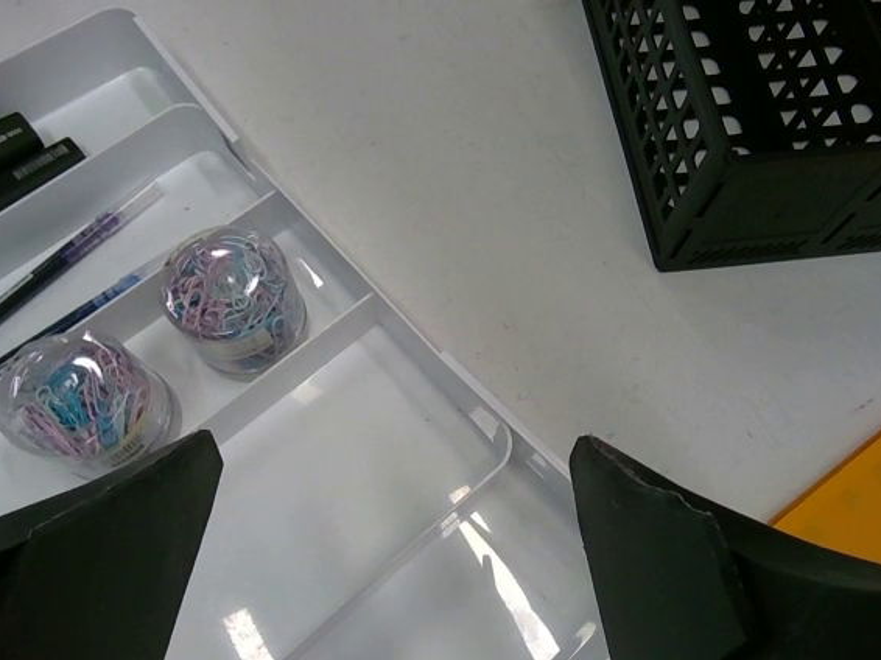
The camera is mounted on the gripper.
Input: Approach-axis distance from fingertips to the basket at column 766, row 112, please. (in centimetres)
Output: 27.0 cm
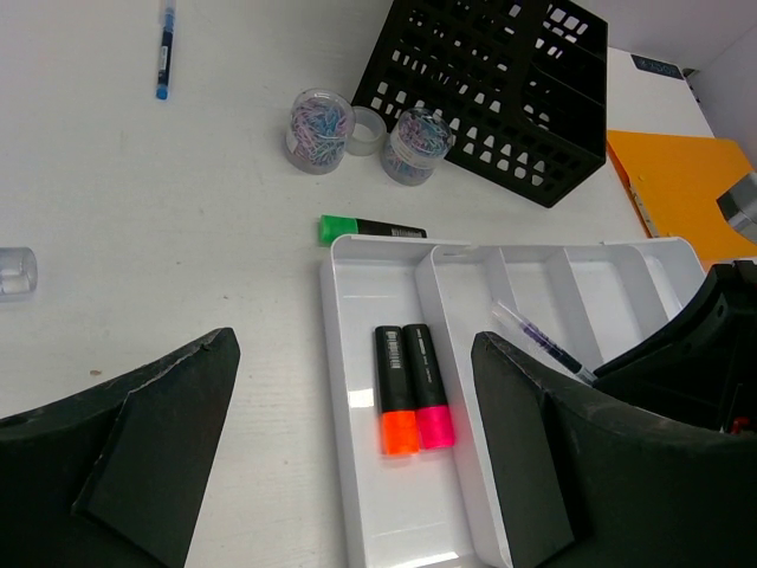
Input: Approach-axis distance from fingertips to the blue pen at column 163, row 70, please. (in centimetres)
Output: 35.1 cm
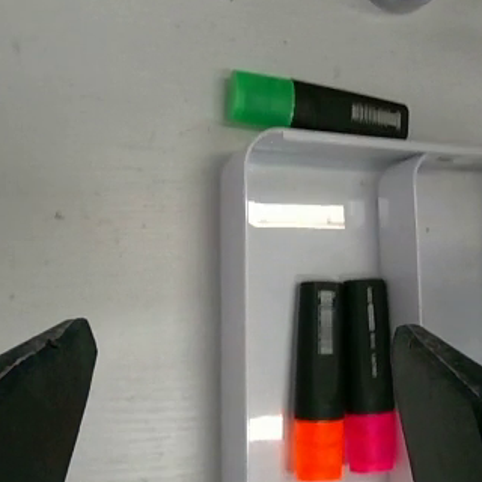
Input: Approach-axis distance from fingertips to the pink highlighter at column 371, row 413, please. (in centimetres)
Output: 5.9 cm
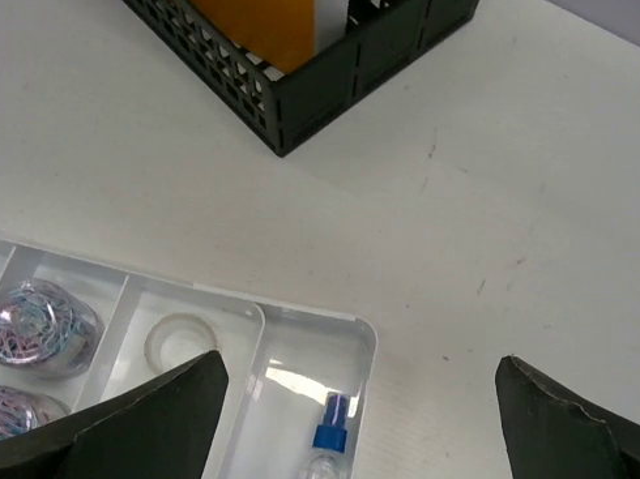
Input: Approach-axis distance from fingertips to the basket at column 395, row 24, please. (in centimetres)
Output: 35.1 cm
